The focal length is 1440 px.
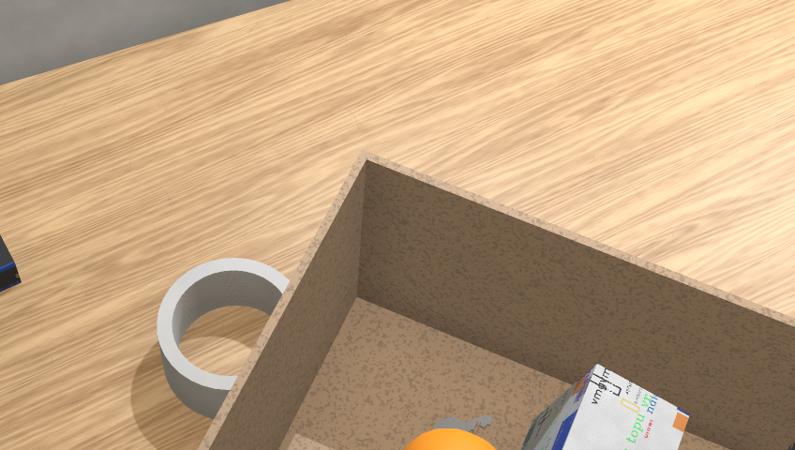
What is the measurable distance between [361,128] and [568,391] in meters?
0.288

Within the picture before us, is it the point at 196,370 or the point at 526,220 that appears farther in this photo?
the point at 196,370

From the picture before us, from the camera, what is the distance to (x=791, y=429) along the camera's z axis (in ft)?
2.920

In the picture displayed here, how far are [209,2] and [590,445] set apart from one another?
471 millimetres

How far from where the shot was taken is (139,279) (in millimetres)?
986

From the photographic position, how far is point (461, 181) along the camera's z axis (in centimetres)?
104.4

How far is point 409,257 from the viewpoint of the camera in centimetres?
91.3

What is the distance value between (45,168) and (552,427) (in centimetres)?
41.5

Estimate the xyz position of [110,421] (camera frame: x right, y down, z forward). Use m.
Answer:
(-0.185, 0.127, 0.930)

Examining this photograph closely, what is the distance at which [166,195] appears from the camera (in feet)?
3.355

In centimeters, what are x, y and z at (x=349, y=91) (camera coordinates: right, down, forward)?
(-3.6, -10.0, 108.0)

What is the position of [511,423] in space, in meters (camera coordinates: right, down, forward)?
(0.074, 0.130, 0.942)

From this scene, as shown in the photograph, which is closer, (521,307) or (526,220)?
(526,220)

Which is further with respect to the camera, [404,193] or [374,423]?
[374,423]

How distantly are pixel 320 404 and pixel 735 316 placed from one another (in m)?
0.280

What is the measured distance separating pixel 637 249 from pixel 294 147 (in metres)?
0.257

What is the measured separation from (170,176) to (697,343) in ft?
1.305

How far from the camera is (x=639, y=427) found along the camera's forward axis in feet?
2.717

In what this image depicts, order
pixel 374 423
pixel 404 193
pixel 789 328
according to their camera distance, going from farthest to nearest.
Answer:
1. pixel 374 423
2. pixel 404 193
3. pixel 789 328

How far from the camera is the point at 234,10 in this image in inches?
43.53

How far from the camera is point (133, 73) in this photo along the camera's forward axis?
1077mm

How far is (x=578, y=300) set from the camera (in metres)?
0.871

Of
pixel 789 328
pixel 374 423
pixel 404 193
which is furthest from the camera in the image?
pixel 374 423
